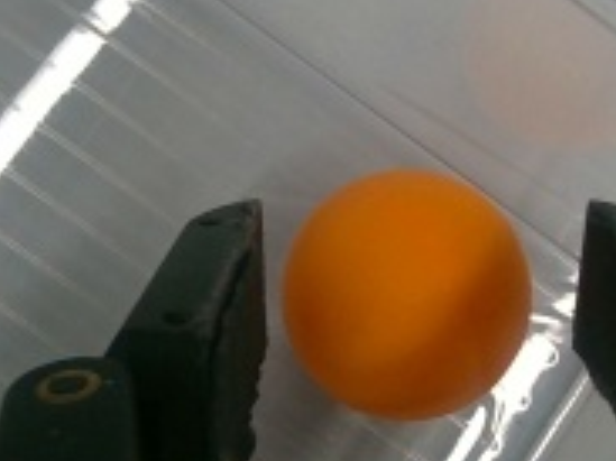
additional distance the spot at pixel (577, 95) beyond the small orange ball at (408, 294): 6.7 centimetres
the small orange ball at (408, 294) to the spot at pixel (392, 143) straight line: 7.0 centimetres
the spot at pixel (250, 254) or the spot at pixel (257, 432) nearer camera: the spot at pixel (250, 254)
